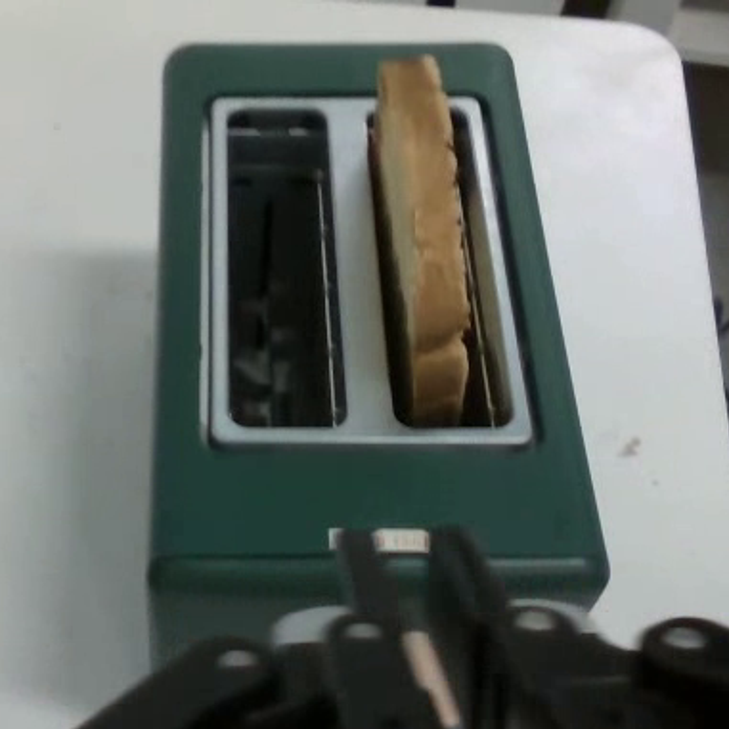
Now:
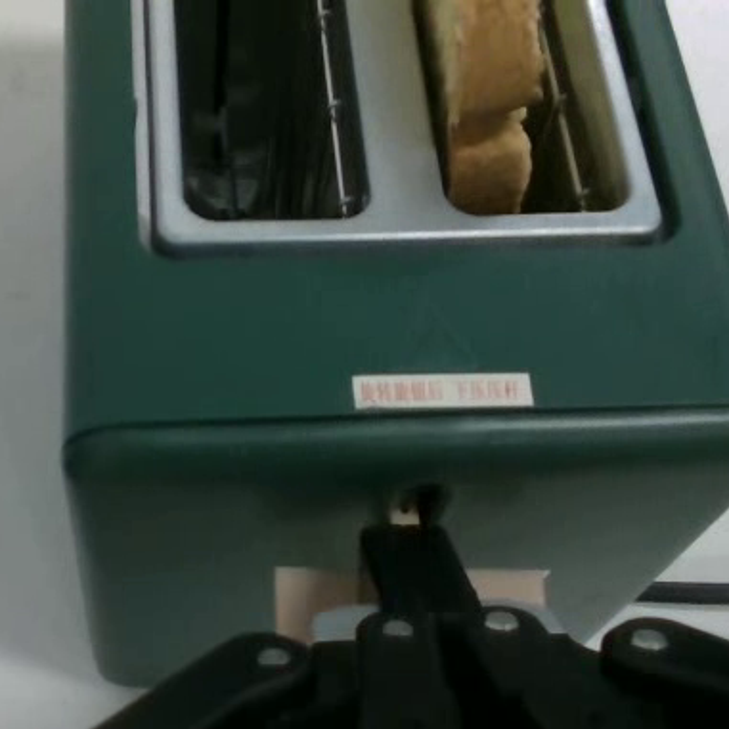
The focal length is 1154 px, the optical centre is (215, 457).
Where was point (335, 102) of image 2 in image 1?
[331, 345]
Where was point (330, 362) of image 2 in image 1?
[315, 519]
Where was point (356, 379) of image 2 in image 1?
[331, 531]
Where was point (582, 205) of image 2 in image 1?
[491, 417]
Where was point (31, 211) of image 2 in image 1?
[119, 382]
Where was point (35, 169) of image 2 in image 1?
[123, 350]
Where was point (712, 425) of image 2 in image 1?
[556, 568]
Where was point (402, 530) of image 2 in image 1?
hidden
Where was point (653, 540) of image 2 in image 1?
hidden
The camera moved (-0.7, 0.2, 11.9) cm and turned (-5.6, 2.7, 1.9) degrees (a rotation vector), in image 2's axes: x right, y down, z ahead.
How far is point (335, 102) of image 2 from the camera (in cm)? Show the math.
Match in image 1: (331, 345)
Lens distortion: small
Corrected for the turn = (331, 345) rotated by (5.6, -2.7, -1.9) degrees = (272, 227)
Parallax in y = 227 - 102 = 125 px
Pixels from centre = 227 - 457 = -230 px
Depth = (focal length × move down - pixels from centre × move ahead) / parallax = (1154 × 0.2 - (-230) × 11.9) / 125 = (230.8 - (-2737)) / 125 = 2967.8 / 125 = 23.7 cm
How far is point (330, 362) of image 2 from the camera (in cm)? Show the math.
Match in image 1: (315, 519)
Lens distortion: small
Corrected for the turn = (315, 519) rotated by (5.6, -2.7, -1.9) degrees = (260, 404)
Parallax in x = 260 - 330 = -70 px
Pixels from centre = 260 - 215 = 45 px
Depth = (focal length × move right - pixels from centre × move ahead) / parallax = (1154 × (-0.7) - 45 × 11.9) / (-70) = (-807.8 - 535.5) / (-70) = -1343.3 / (-70) = 19.2 cm
